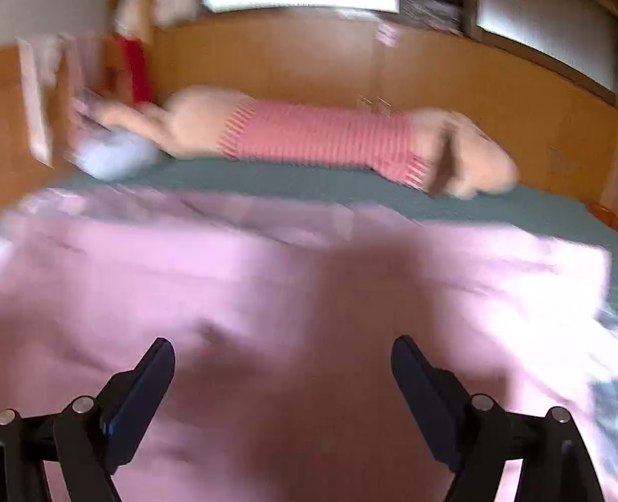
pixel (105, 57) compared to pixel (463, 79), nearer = Pixel (105, 57)
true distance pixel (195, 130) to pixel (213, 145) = 7.5 centimetres
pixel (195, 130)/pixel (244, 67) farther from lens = Pixel (244, 67)
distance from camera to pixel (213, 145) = 82.5 centimetres
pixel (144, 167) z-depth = 75.4 centimetres
